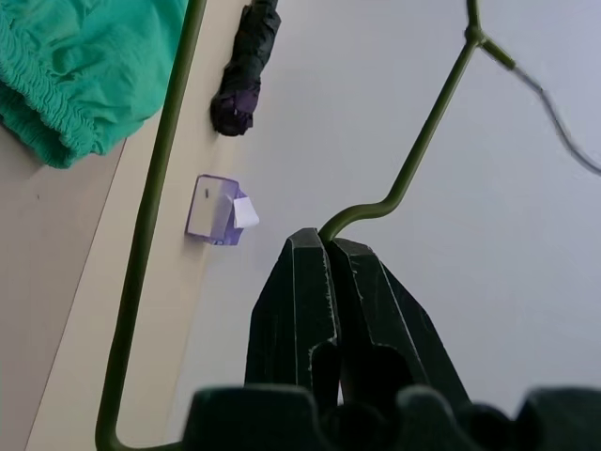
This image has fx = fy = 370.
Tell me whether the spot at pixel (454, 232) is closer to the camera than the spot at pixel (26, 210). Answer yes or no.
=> No
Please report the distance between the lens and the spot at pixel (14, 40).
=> 17.1 cm
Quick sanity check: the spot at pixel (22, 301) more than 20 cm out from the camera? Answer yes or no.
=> Yes
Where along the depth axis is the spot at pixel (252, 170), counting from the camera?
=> 70.8 cm
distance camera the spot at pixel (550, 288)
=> 65.6 cm
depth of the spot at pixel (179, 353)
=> 62.1 cm
